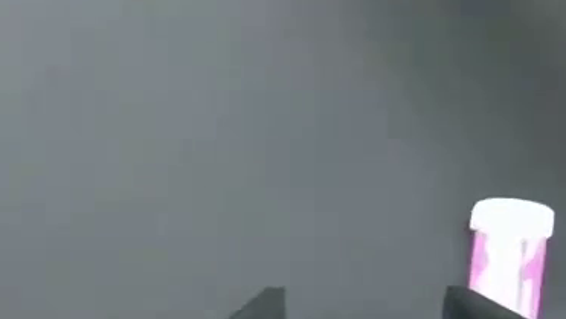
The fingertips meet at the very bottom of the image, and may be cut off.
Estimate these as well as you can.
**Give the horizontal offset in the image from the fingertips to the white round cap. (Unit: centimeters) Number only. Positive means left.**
-6.0

